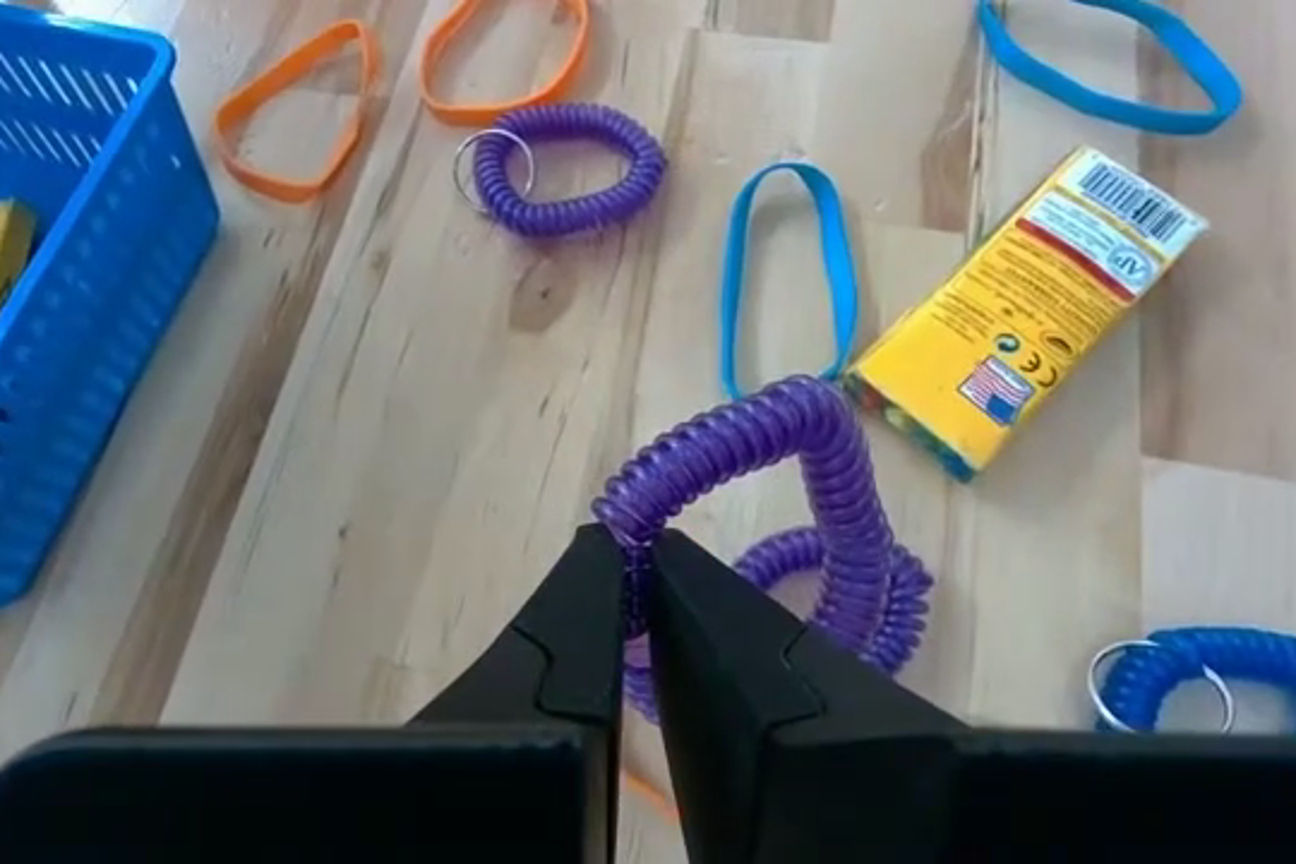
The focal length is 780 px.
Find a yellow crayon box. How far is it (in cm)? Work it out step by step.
Location: (1026, 306)
Edges: (972, 253), (1083, 356)
Span in the image = sqrt((1083 - 972)^2 + (356 - 253)^2) = 151 px
Actual span ≈ 3.6 cm
Depth = focal length * actual span / span in the image = 780 * 3.6 / 151 = 18.6 cm
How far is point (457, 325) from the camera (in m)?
0.22
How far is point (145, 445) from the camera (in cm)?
21.4
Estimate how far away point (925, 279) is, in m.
0.21
